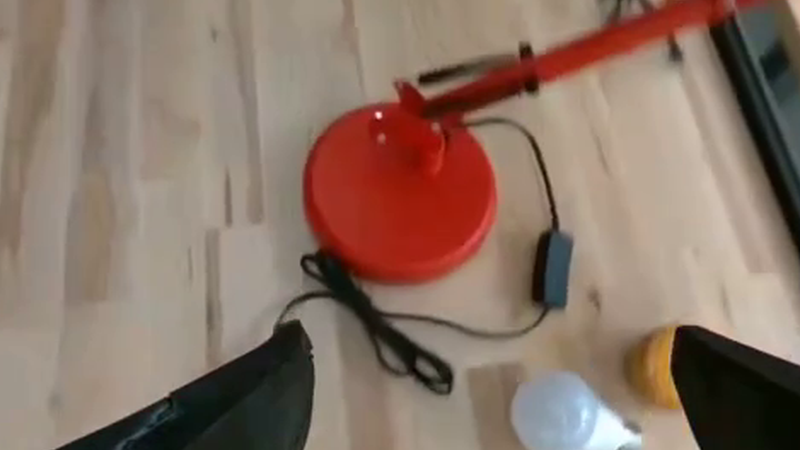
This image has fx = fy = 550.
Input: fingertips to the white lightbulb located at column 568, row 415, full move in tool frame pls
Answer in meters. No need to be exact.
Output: You'd move 0.07 meters right, 0.17 meters down and 0.20 meters forward.
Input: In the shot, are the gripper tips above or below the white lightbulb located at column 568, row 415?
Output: In the shot, the gripper tips are above the white lightbulb located at column 568, row 415.
